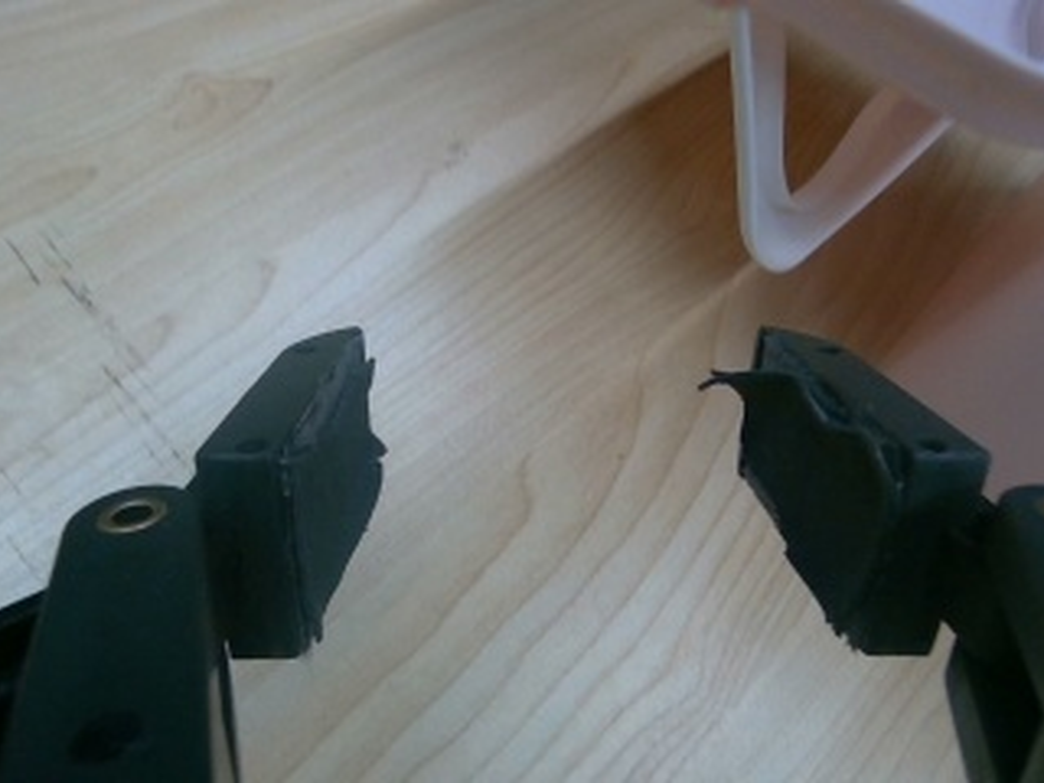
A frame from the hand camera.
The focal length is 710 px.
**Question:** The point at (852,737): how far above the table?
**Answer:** 0.000 meters.

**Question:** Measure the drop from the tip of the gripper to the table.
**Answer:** 0.093 meters.

